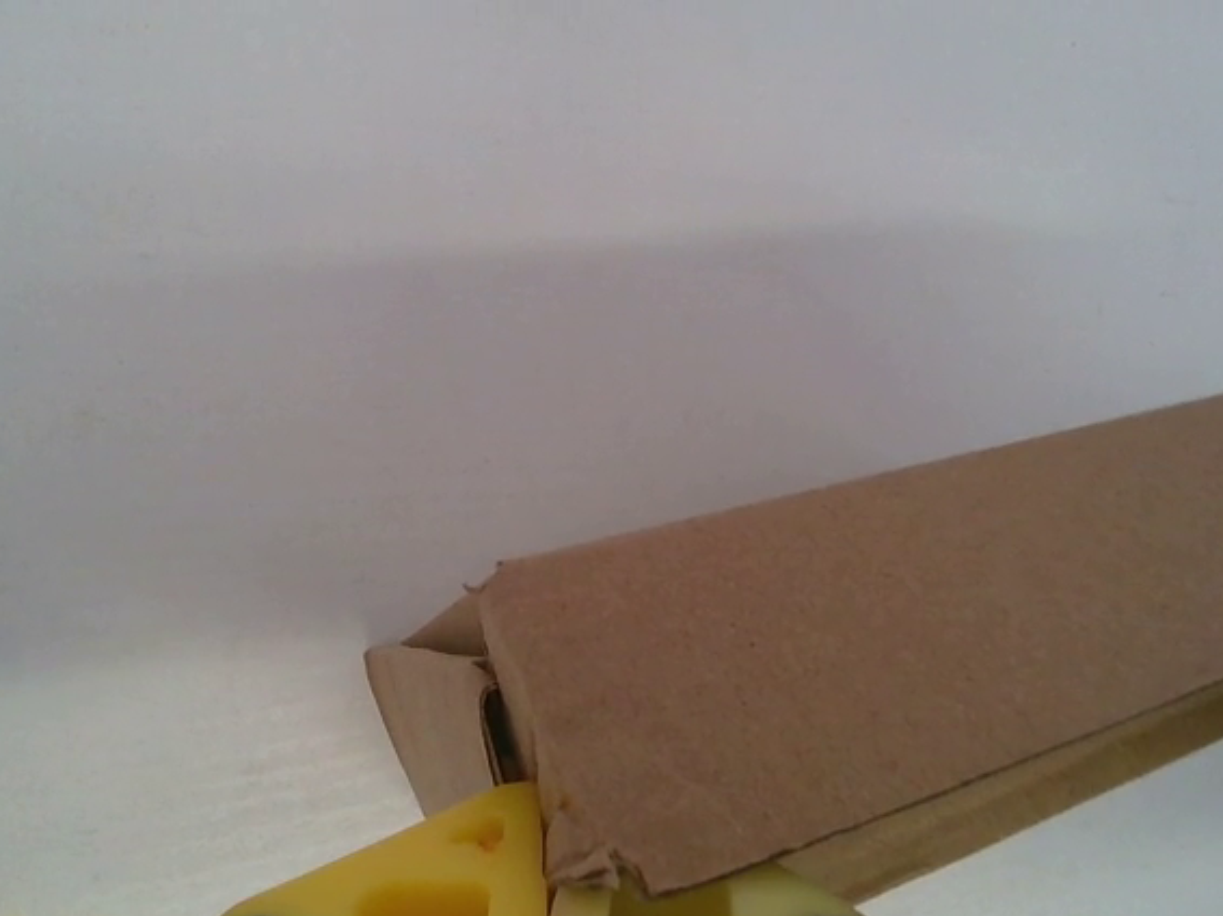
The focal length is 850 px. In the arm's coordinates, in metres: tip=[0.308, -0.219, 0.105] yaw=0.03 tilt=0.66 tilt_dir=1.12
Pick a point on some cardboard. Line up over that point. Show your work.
Cardboard: at (744, 726)
Spot straight below the gripper: (423, 739)
Gap right in the image ≈ 0.016 m
Gap up in the image ≈ 0.012 m
Image right, in the arm's axes = (cos(yaw), sin(yaw)) = (cos(0.03), sin(0.03)) = (1.000, 0.030)
Image up, in the arm's axes = (-sin(yaw), cos(yaw)) = (-0.030, 1.000)
Move = gap right × image right + gap up × image up = 0.016 × (1.000, 0.030) + 0.012 × (-0.030, 1.000) = (0.016, 0.012) m
Goal = tip + move = (0.308, -0.219) + (0.016, 0.012) = (0.324, -0.207) m
Distance to move = √(0.016² + 0.012²) = 0.02000 m
Lined up to begin with (within 0.02 m)? 0.02000 ≥ 0.02, so no
